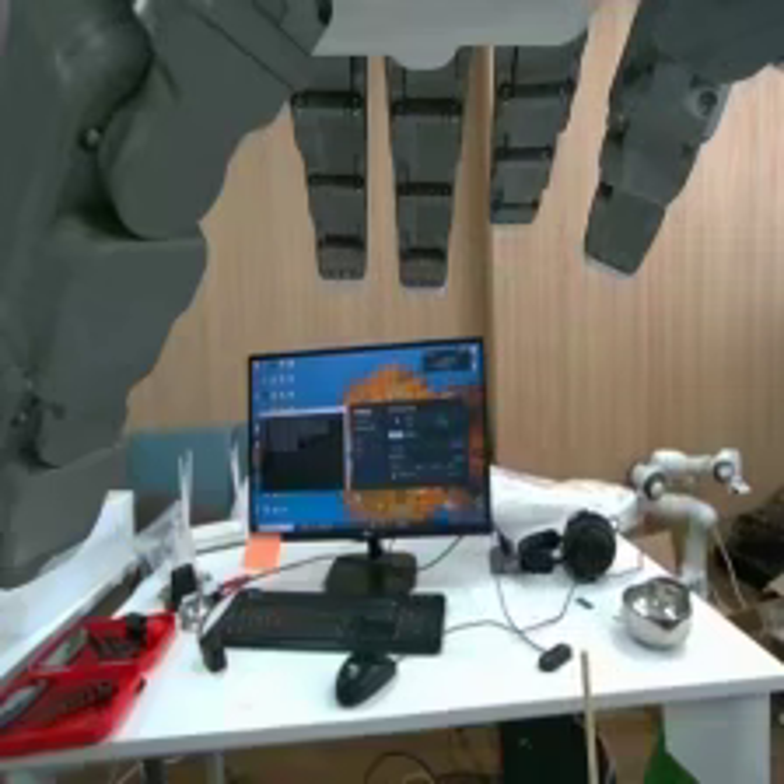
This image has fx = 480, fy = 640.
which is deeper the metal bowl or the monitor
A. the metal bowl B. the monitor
B
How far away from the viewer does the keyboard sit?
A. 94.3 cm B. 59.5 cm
A
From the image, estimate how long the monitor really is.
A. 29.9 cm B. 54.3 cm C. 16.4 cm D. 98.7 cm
B
